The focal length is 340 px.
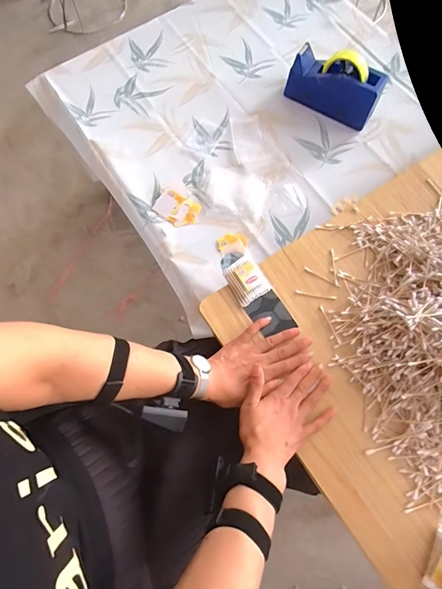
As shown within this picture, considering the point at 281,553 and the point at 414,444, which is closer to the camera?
the point at 414,444

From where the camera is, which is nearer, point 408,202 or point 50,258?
point 408,202

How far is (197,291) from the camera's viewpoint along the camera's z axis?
67.2cm

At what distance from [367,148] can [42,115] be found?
4.166ft

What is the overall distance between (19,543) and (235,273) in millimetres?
454

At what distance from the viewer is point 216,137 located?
2.554 ft

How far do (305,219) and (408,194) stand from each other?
20.2 centimetres

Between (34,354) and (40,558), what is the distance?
6.19 inches

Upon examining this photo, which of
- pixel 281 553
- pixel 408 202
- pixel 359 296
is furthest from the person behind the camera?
pixel 281 553

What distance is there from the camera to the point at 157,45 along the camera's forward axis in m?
0.863

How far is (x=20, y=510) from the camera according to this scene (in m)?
0.227

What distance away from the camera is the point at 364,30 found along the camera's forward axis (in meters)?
0.854

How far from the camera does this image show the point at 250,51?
85.8 cm

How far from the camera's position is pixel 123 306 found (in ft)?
3.615

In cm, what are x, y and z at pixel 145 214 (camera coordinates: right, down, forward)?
(-15.9, -16.8, 71.6)

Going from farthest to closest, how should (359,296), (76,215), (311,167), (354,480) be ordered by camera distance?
(76,215)
(311,167)
(359,296)
(354,480)

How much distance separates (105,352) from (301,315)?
1.128 ft

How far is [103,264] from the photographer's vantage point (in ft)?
4.074

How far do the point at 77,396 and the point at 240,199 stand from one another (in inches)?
19.94

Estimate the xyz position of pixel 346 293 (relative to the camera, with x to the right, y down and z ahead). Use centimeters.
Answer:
(21.9, -0.2, 59.3)

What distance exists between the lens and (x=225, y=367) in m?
0.518

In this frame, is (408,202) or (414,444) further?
(408,202)

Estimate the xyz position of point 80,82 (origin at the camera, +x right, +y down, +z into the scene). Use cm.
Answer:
(-34.0, -51.5, 82.6)
